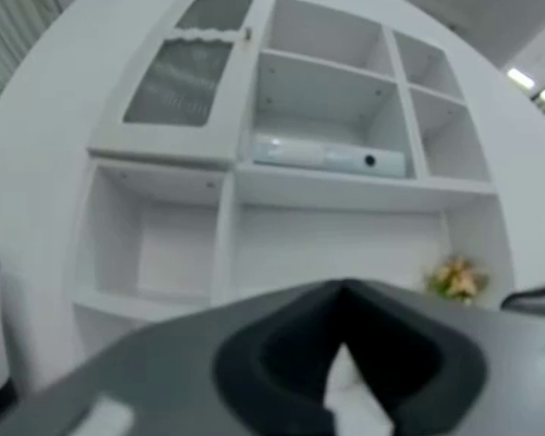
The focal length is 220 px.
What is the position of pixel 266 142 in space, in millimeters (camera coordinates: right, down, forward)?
(-15, -139, 412)

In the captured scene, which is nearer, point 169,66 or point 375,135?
point 169,66

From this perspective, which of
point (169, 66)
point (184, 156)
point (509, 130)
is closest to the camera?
point (184, 156)

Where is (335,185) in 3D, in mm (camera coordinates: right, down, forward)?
(126, -64, 443)

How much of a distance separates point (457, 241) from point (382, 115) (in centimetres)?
49.8

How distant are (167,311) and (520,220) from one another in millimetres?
1432

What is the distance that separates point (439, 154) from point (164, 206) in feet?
3.005

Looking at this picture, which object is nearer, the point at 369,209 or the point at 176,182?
the point at 176,182

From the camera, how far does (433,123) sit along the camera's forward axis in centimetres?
61.2

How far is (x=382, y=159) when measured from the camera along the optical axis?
0.411m

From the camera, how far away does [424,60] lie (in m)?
0.618

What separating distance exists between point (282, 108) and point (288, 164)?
1.180 feet

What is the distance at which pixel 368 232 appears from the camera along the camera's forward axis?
0.632 m

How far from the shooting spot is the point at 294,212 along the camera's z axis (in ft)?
2.086

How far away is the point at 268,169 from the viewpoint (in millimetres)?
404

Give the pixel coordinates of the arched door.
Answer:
[191, 78]

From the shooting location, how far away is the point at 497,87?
0.903m

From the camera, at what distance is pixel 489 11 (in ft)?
7.203
